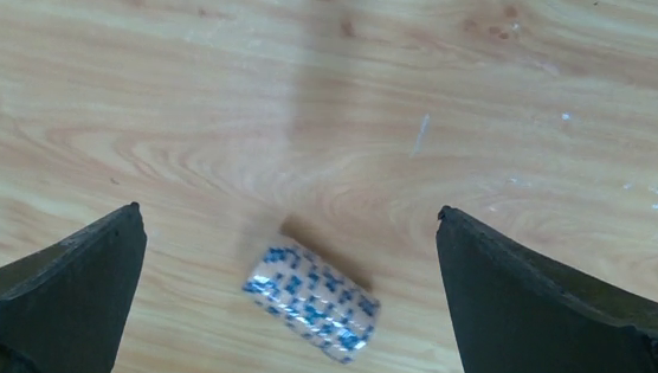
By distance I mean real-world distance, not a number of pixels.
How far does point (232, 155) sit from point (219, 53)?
5.6 centimetres

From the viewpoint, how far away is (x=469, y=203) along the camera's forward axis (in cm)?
27.6

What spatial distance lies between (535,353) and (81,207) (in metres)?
0.28

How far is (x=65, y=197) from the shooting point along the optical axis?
30.0 cm

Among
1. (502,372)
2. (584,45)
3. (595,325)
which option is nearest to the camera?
(595,325)

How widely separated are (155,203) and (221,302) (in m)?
0.07

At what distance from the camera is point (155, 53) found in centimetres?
26.8

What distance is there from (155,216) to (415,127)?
0.517 feet

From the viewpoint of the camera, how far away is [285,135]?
0.28 meters

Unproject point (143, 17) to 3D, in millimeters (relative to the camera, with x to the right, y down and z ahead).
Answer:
(-99, -91, 263)

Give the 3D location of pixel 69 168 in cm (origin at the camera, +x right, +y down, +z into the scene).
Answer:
(-15.5, -1.0, 29.4)

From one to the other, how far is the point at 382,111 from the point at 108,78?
15.3 cm

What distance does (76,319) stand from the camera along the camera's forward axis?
0.10 m

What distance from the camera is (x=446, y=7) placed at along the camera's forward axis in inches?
9.76

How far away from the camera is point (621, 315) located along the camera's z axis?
80 millimetres

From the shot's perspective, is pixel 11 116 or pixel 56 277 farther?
pixel 11 116

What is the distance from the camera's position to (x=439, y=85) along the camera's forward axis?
26.0 cm

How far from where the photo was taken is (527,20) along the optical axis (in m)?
0.25

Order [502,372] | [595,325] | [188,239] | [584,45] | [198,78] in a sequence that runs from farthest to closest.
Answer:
1. [188,239]
2. [198,78]
3. [584,45]
4. [502,372]
5. [595,325]

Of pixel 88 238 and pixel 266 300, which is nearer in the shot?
pixel 88 238

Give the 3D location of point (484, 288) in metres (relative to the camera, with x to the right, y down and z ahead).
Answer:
(0.034, 0.022, 0.118)

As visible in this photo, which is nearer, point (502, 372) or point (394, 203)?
point (502, 372)

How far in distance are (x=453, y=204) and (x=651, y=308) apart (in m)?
0.19
